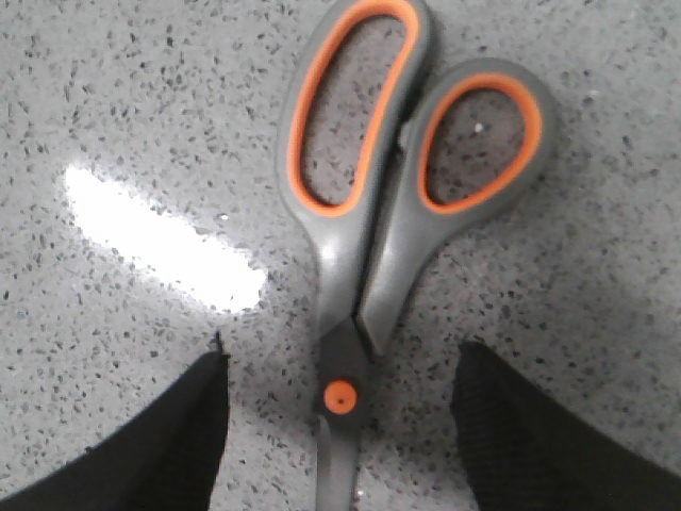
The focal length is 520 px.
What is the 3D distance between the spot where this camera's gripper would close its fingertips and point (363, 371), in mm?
43

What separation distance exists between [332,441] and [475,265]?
0.070 m

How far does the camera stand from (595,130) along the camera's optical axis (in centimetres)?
16.1

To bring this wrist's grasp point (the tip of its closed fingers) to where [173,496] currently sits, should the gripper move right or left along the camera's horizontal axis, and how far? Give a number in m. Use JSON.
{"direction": "left", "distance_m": 0.027}

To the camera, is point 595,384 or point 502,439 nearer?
point 502,439

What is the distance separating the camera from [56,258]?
163mm

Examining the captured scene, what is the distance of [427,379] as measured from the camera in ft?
0.543

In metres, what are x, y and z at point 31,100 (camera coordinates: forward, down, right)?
(0.161, -0.044, -0.096)

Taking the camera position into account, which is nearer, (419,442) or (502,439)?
(502,439)

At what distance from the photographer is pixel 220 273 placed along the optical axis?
163mm

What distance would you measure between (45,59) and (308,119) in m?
0.082

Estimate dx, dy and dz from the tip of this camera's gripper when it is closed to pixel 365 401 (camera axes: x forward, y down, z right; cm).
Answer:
(4.3, 1.7, 0.6)

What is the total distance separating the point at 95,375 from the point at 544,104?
159 millimetres

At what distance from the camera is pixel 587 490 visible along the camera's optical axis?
63 millimetres

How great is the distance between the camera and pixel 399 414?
0.544ft

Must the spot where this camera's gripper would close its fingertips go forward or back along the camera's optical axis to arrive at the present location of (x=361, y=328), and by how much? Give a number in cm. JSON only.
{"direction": "forward", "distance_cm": 4.1}

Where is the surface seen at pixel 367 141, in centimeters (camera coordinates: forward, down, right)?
(15.2, -3.0, 0.7)

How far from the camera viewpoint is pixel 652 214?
0.162 m

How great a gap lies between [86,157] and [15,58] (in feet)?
0.121

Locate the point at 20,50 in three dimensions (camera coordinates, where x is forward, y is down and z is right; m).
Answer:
(0.160, -0.059, -0.099)

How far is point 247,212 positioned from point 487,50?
0.291 feet

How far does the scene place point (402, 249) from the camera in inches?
6.04

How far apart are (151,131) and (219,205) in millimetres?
31

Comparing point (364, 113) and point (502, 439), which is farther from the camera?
point (364, 113)

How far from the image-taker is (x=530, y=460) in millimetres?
78
